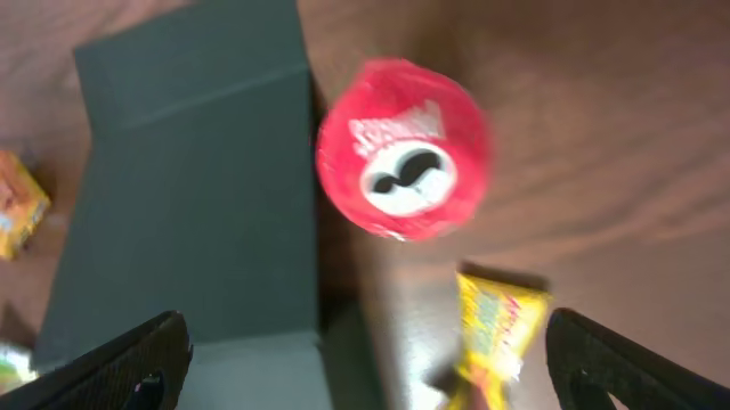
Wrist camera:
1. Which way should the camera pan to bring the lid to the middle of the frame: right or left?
left
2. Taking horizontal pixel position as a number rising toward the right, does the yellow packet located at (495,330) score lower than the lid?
no
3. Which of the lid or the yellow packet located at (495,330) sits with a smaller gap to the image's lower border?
the yellow packet
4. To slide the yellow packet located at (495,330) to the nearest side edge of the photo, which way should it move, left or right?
right
